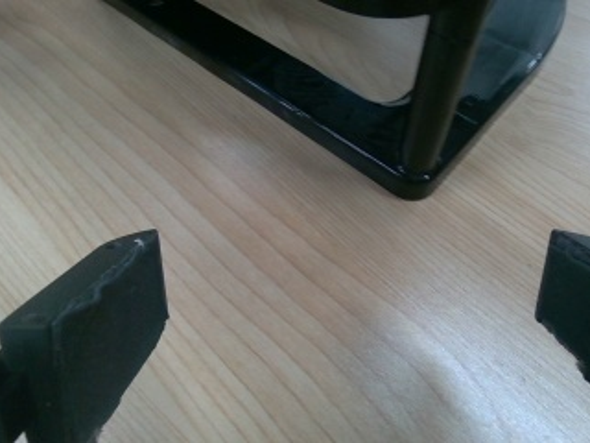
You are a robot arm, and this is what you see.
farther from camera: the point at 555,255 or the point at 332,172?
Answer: The point at 332,172
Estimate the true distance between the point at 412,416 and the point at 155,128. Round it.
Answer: ~18 cm
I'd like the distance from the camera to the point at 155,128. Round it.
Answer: ~21 cm
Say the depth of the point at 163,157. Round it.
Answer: ~20 cm
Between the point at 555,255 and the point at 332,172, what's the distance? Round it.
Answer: ~11 cm
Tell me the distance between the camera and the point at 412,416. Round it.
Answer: ~13 cm
